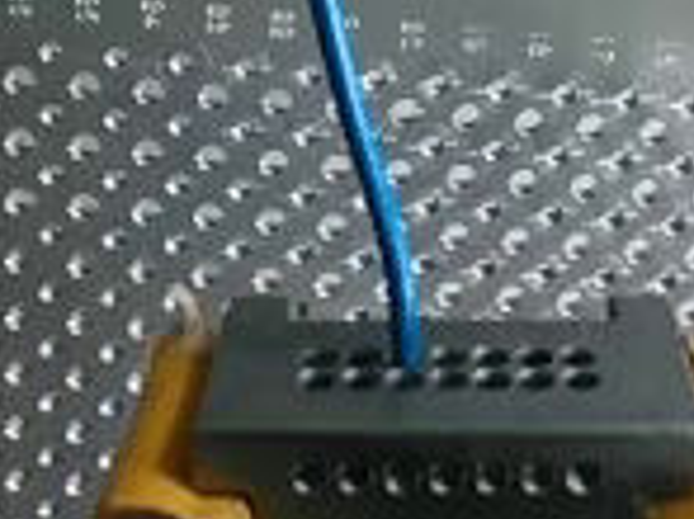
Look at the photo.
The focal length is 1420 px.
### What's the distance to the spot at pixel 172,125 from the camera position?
approximately 45.0 centimeters

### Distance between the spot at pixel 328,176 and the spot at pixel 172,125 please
approximately 5.2 centimeters

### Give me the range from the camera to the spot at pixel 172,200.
approximately 45.7 centimeters

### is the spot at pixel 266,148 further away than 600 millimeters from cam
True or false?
false

